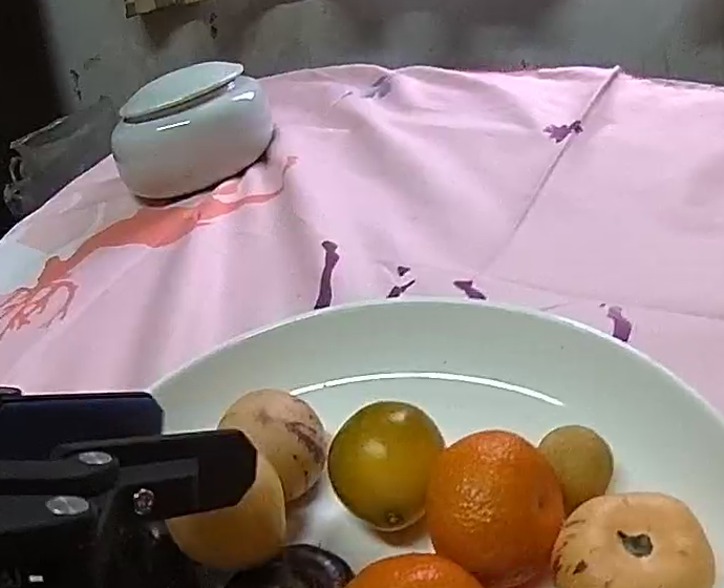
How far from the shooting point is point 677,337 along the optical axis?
26.4 centimetres

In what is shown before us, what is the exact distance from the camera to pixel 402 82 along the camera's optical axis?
61.1 cm

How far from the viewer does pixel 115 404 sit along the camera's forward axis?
0.572 ft

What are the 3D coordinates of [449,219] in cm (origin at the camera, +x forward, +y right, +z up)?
(39.0, 5.1, 4.5)

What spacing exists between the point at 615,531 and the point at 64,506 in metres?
0.137

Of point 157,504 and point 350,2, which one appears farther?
point 350,2

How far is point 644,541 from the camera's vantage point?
15.1cm

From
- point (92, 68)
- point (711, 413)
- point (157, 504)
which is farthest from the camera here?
point (92, 68)

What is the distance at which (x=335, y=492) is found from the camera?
0.204 meters

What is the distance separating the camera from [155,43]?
135.9cm

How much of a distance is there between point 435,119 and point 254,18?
87.2 cm

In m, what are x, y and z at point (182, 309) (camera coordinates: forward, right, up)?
(0.356, -0.102, -0.005)

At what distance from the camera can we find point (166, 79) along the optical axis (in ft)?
1.709

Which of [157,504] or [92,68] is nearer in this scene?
[157,504]

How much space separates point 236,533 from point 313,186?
1.032 feet

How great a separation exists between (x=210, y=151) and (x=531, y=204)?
0.259 meters

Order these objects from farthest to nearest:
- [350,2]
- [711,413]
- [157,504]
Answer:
[350,2] → [711,413] → [157,504]

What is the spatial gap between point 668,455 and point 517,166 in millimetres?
278

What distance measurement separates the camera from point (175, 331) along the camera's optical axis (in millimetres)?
338

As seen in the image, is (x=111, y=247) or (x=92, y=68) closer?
(x=111, y=247)

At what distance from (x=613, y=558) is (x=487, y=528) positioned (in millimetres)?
35

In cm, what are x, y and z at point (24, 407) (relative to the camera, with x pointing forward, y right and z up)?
(15.4, -9.1, -2.4)

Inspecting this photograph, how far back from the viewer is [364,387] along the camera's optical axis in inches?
10.05
